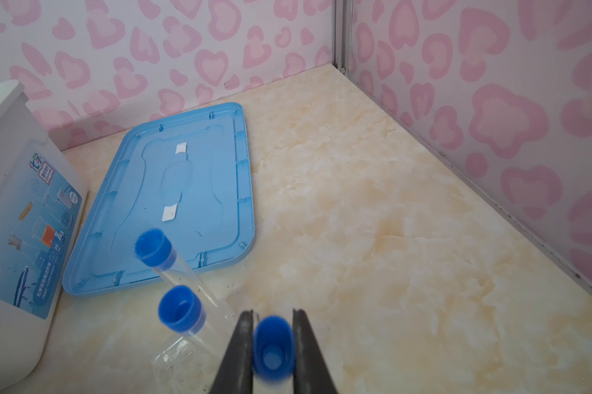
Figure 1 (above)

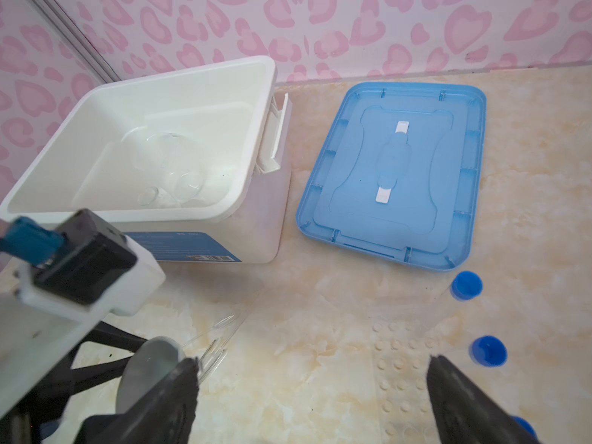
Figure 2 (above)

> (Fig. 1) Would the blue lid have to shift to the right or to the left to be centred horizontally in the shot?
right
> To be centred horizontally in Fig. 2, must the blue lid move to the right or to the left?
left
